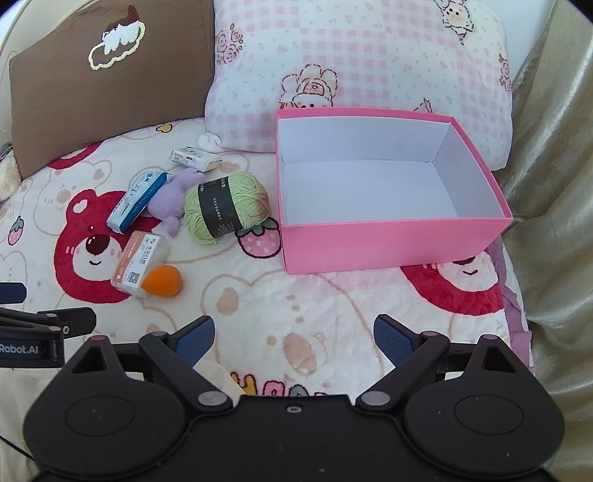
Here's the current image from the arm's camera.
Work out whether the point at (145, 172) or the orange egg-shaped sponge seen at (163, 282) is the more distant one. point at (145, 172)
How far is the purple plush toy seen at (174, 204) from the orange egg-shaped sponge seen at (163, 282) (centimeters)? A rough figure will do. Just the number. 13
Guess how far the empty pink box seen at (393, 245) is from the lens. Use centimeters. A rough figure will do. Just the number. 29
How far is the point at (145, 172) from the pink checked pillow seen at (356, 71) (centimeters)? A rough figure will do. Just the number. 39
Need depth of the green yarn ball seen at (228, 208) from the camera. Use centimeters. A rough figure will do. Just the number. 33
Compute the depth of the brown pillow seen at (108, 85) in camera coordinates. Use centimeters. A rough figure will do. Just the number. 38
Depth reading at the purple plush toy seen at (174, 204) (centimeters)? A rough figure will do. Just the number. 38
